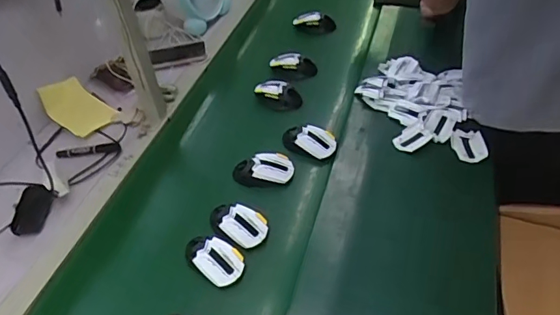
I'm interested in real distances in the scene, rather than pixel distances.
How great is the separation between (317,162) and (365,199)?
123mm

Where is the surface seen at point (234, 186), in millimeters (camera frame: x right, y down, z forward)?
(-89, 56, 907)

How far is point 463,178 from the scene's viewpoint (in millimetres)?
906

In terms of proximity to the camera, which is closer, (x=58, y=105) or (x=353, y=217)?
(x=353, y=217)

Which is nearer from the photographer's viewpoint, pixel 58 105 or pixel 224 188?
pixel 224 188

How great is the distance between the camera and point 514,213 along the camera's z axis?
86.7 cm

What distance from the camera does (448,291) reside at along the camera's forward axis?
82.4 centimetres

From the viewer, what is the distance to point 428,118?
39.00 inches

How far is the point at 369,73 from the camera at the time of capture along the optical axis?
1173 millimetres

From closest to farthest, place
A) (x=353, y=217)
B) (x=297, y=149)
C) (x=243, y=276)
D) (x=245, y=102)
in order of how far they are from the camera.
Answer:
(x=243, y=276), (x=353, y=217), (x=297, y=149), (x=245, y=102)

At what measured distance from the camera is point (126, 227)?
87.3 centimetres

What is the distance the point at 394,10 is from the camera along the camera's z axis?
138.7 cm

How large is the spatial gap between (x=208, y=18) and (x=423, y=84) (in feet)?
2.075

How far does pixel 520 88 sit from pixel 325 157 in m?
0.386

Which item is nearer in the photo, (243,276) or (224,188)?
(243,276)

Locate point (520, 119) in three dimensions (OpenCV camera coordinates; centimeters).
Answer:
(43.7, -6.9, 85.3)

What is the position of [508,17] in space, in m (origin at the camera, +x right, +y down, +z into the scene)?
(0.304, -0.187, 0.626)

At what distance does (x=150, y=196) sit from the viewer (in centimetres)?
91.8

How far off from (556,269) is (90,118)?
102.0cm

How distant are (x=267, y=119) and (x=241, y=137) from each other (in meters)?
0.076

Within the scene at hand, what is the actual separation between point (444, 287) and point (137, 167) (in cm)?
64.5

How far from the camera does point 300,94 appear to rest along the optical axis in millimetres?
1131

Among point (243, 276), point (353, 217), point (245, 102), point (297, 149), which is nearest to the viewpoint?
point (243, 276)
